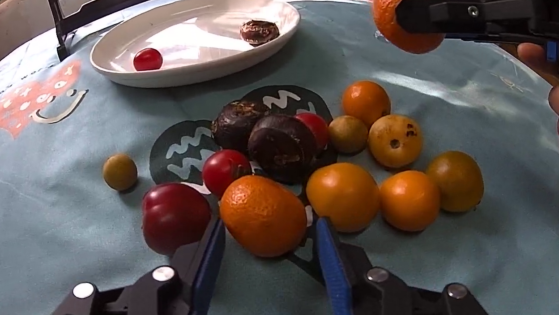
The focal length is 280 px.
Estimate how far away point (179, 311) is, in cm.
6.6
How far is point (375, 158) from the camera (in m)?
0.180
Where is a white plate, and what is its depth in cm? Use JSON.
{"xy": [196, 32], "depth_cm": 33.4}
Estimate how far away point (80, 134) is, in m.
0.211
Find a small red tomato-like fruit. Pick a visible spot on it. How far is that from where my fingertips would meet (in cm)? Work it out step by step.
Where the fingertips would meet: pixel (269, 223), depth ≈ 13.1 cm
Small red tomato-like fruit: pixel (225, 166), depth ≈ 15.4 cm
Forward = object depth - fingertip depth = 15.4 - 13.1 = 2.3 cm
Right of the fingertips ≈ -2.4 cm
Down from the fingertips ≈ -2.7 cm
Total distance = √(forward² + right² + down²) = √(2.3² + (-2.4)² + (-2.7)²) = 4.3 cm
